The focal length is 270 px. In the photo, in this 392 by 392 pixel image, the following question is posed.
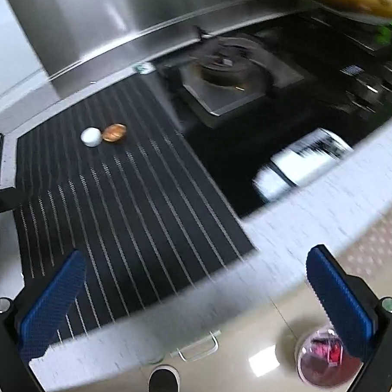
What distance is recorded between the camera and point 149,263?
0.301 metres

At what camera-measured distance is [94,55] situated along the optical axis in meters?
0.482

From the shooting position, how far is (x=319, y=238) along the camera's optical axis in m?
0.282

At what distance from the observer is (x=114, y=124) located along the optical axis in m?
0.409

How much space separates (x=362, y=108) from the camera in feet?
1.175

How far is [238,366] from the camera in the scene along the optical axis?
0.848 metres

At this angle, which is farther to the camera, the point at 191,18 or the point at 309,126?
the point at 191,18

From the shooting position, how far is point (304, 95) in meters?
0.388

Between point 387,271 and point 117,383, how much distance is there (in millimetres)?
1227

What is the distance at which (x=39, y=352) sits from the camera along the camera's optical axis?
0.215 feet

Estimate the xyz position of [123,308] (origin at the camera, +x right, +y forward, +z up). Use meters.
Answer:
(-0.083, 0.279, -0.130)

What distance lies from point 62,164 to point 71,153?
0.025 m

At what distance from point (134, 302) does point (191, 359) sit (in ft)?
2.614

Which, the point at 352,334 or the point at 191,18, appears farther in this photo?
the point at 191,18

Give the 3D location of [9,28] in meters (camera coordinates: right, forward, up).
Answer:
(-0.366, 0.341, 0.317)

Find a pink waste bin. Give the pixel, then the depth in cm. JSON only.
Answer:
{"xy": [324, 359], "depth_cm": 70.8}

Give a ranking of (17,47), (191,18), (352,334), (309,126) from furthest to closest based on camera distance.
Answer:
(191,18)
(17,47)
(309,126)
(352,334)

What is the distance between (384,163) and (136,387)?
3.657ft
